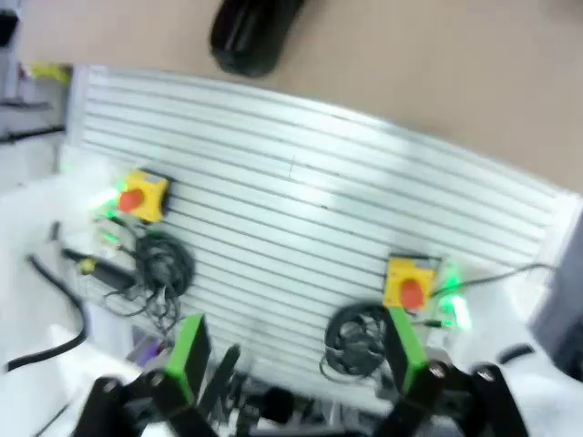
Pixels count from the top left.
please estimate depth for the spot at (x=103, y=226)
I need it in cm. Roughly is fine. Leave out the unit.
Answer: 59
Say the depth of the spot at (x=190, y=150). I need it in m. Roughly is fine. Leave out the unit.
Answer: 0.57
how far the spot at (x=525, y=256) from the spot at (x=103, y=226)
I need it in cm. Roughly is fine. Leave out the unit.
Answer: 81
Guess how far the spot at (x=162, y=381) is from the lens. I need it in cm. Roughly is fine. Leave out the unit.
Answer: 9
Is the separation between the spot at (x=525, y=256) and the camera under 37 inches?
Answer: yes
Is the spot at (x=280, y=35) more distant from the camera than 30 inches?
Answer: no
